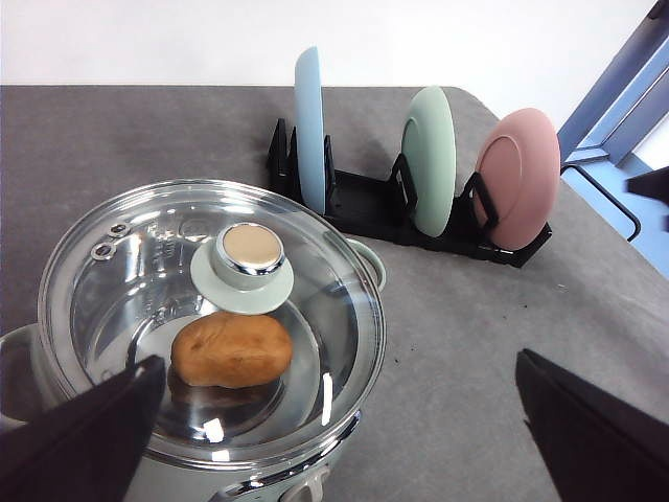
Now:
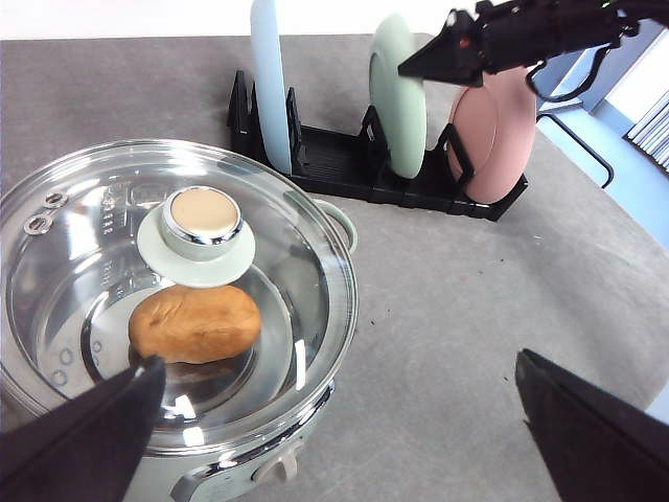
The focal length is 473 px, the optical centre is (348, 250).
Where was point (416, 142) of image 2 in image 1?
[445, 191]
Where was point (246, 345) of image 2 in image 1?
[276, 374]
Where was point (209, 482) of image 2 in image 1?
[241, 499]
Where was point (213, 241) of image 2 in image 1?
[258, 272]
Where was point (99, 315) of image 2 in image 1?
[144, 337]
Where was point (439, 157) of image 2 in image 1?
[465, 204]
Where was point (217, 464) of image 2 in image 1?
[249, 483]
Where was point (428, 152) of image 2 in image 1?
[455, 199]
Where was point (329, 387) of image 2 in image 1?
[355, 418]
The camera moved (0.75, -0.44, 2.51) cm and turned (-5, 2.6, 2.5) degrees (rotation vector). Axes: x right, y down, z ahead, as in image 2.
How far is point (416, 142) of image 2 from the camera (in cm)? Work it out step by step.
Same point in image 1: (445, 191)
Lens distortion: small
With the camera's turn undone = (445, 191) rotated by (5, -2.6, -2.5) degrees = (421, 145)
Shift in x = 421 − 416 = 5 px, too small to triangulate
Depth by eye ≈ 55.8 cm
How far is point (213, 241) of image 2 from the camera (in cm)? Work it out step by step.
Same point in image 1: (258, 272)
Lens distortion: small
With the camera's turn undone = (258, 272) rotated by (5, -2.6, -2.5) degrees = (236, 235)
Shift in x = 236 − 213 = 23 px
Pixels from centre = 236 − 348 = -112 px
Depth = (focal length × move right − pixels from centre × move ahead) ÷ shift = (473 × 0.75 − (-112) × 2.51) ÷ 23 = (354.75 − (-281.12)) ÷ 23 = 635.87 ÷ 23 = 27.6 cm
